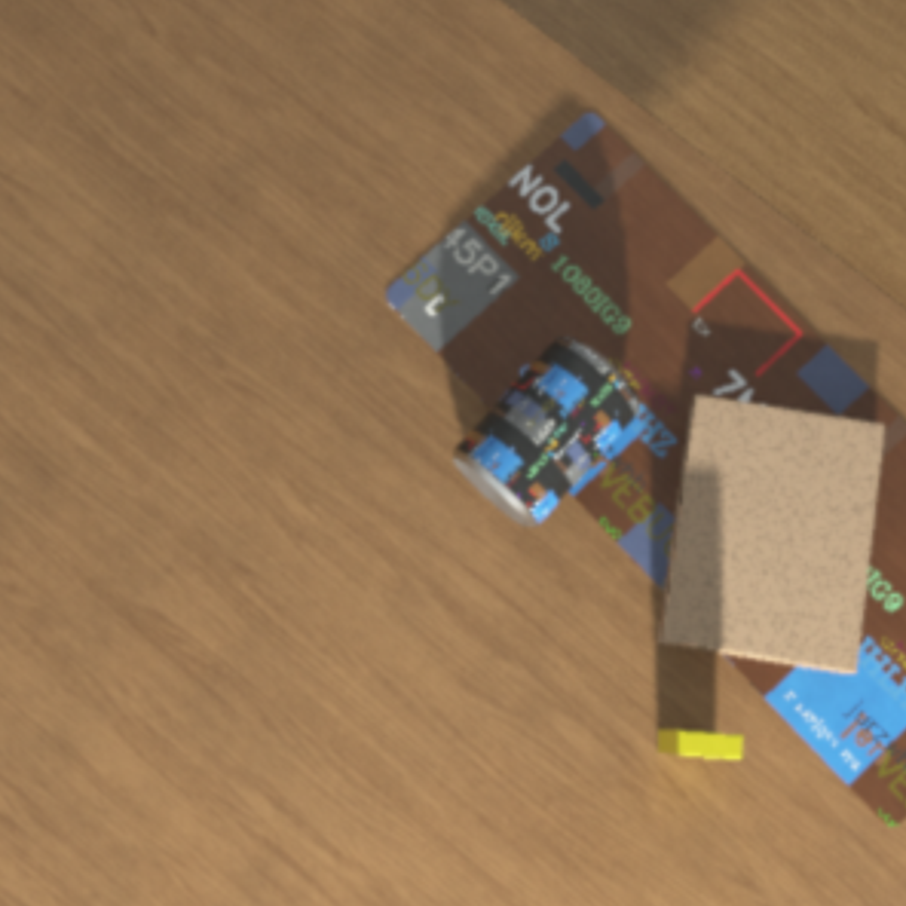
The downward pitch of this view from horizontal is 80°.
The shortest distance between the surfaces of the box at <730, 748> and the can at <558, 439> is 15.3cm.
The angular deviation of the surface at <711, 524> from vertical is 90°.
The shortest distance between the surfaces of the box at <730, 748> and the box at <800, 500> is 5.3cm.
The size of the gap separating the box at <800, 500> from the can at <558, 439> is 3.8cm.
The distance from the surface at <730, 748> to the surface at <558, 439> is 21.6cm.
